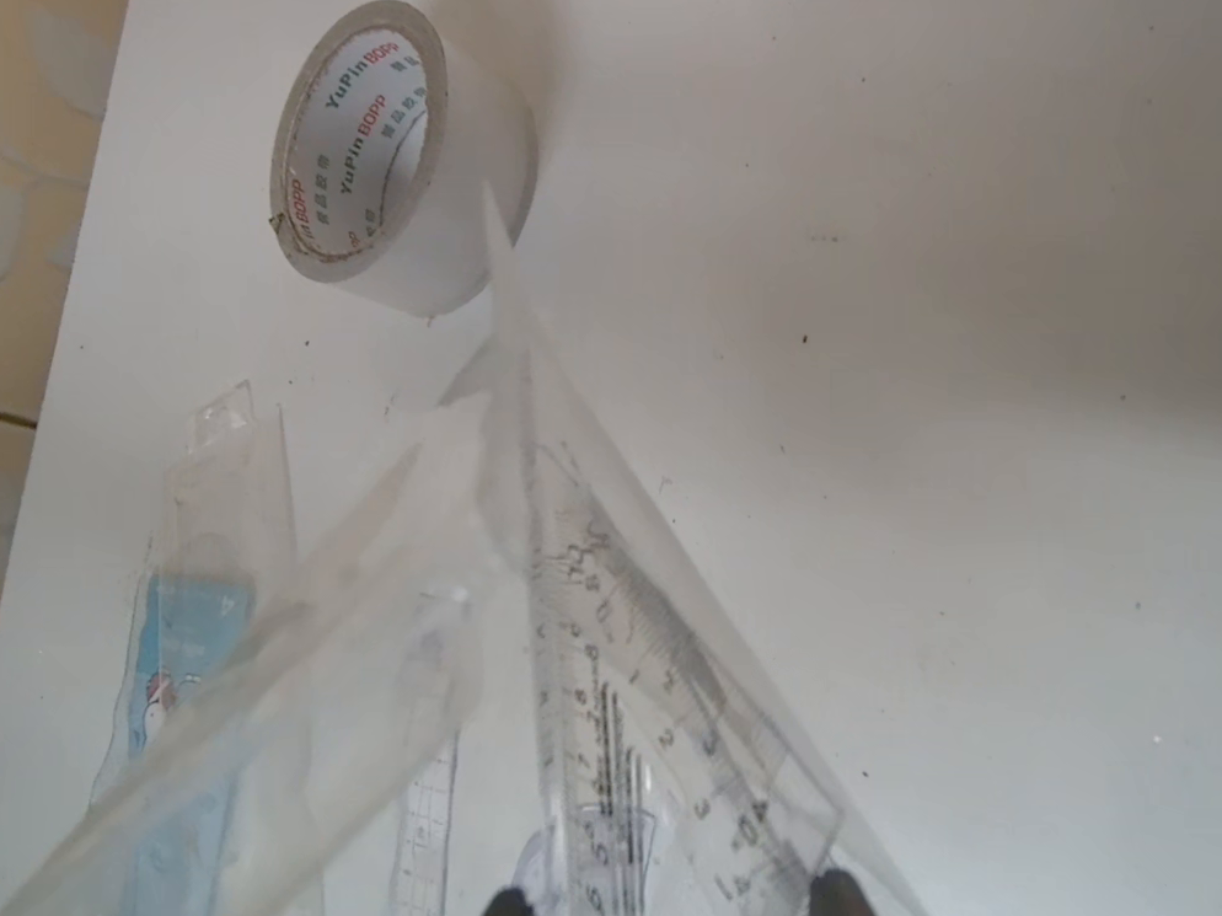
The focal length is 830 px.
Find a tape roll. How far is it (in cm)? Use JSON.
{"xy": [400, 98], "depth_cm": 33.1}
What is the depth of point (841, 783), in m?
0.228
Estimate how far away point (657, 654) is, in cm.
26.0
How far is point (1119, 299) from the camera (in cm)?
20.6
